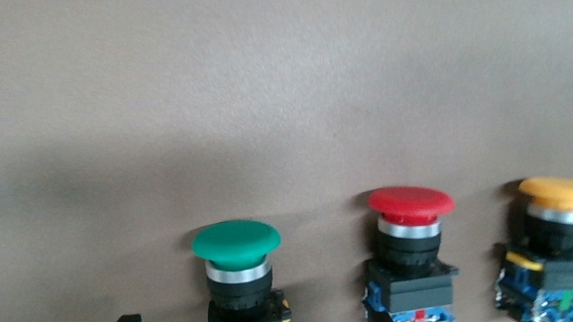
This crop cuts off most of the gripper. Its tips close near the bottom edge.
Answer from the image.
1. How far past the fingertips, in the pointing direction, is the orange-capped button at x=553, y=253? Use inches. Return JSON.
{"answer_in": 1.2}
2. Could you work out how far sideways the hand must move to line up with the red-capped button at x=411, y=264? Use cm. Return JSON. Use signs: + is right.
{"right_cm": 7.0}
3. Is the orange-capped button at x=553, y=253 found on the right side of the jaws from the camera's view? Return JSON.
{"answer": true}
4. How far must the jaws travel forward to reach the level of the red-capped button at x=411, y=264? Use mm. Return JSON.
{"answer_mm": 12}
